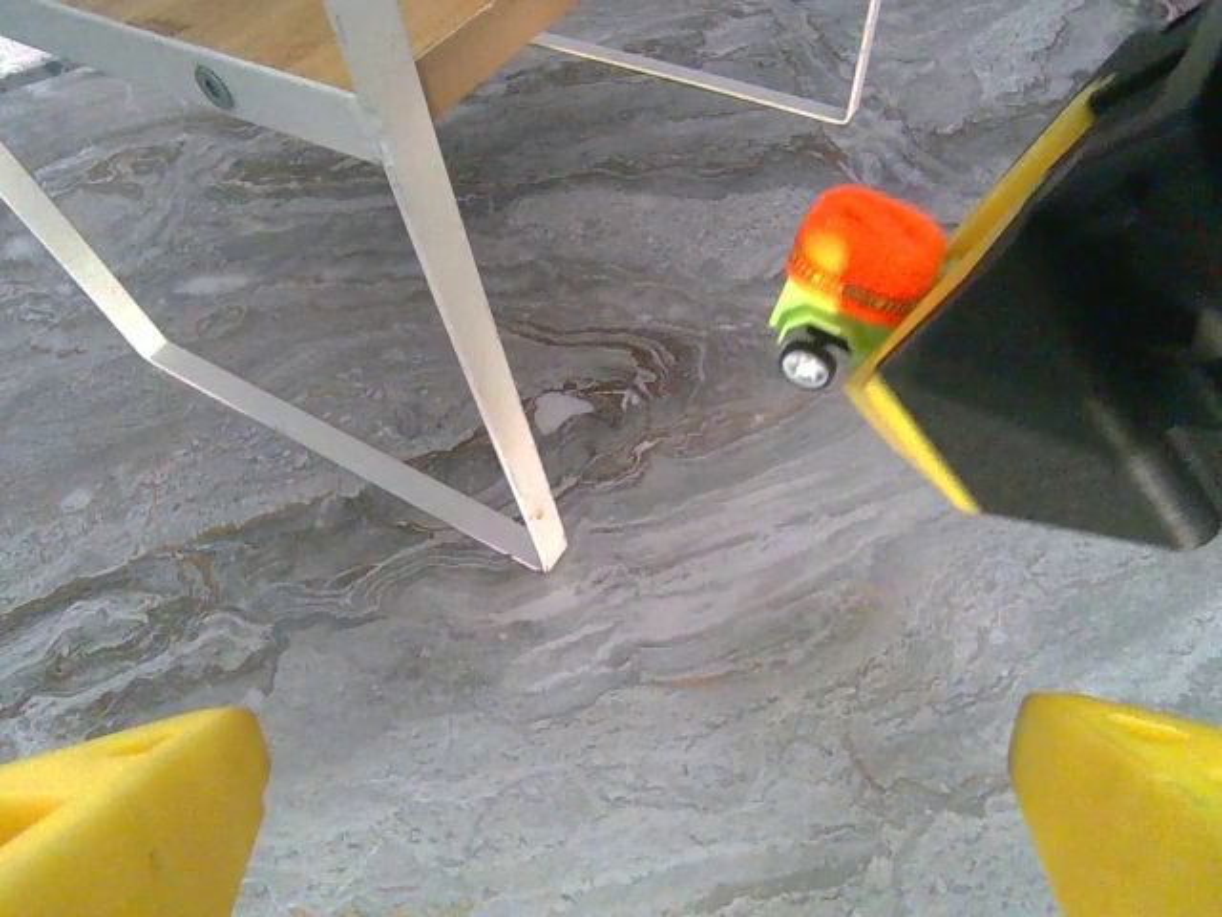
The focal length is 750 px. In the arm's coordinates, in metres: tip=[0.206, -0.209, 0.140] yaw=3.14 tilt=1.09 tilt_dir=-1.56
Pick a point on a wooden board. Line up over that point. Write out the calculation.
Wooden board: at (464, 39)
Spot straight below the gripper: (647, 886)
Gap right in the picture: about -0.026 m
Gap up in the picture: about 0.108 m
Picture right, in the arm's axes = (cos(yaw), sin(yaw)) = (cos(3.14), sin(3.14)) = (-1.000, 0.002)
Picture up, in the arm's axes = (-sin(yaw), cos(yaw)) = (-0.002, -1.000)
Move = gap right * picture right + gap up * picture up = -0.026 * (-1.000, 0.002) + 0.108 * (-0.002, -1.000) = (0.026, -0.108) m
Target = tip + move = (0.206, -0.209) + (0.026, -0.108) = (0.232, -0.317) m
Distance to move = sqrt(0.026^2 + (-0.108)^2) = 0.111 m
Lined up before the move (within 0.02 m)? 0.111 >= 0.02, so no
